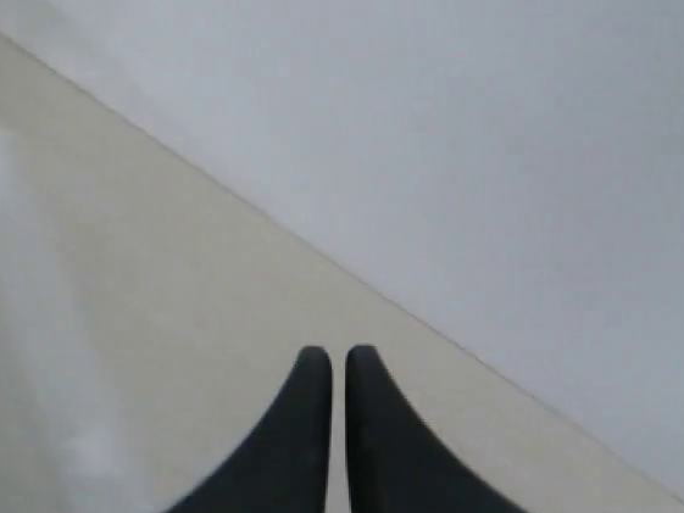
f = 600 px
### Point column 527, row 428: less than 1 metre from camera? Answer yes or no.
yes

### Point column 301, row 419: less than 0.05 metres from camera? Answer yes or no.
no

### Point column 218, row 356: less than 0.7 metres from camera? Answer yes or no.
yes

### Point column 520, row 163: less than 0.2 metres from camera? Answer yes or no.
no

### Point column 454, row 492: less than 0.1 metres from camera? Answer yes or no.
yes

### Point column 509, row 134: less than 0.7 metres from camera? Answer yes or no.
yes

